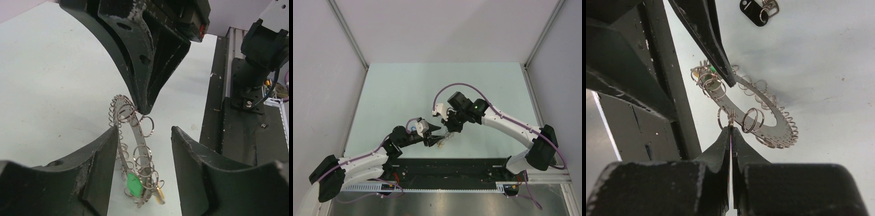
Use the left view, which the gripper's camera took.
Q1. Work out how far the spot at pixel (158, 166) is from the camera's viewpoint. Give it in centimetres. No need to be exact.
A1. 30 cm or so.

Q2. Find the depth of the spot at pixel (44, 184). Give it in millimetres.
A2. I'd say 48 mm.

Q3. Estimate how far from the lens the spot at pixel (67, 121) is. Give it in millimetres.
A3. The spot at pixel (67, 121) sits about 348 mm away.

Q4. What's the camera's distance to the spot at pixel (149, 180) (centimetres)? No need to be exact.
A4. 19 cm from the camera.

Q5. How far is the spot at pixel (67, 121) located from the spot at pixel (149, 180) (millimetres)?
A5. 234 mm or so.

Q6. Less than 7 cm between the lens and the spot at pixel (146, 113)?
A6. Nope.

